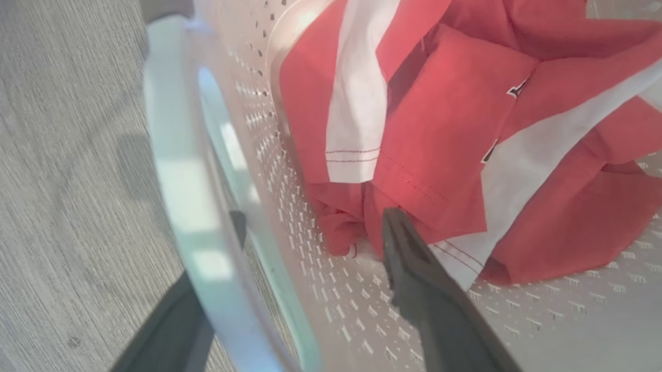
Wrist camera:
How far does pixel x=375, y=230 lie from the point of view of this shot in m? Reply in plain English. 0.200 m, roughly.
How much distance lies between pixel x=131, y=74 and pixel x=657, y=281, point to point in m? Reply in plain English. Straight line: 0.319 m.
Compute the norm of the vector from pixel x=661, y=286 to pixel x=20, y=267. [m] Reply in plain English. About 0.395 m, straight-line.
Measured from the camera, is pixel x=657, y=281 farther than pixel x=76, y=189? nope
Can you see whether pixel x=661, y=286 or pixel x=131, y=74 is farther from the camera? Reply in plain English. Pixel x=131, y=74 is further.
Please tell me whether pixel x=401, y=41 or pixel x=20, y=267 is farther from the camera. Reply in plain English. That's pixel x=20, y=267.
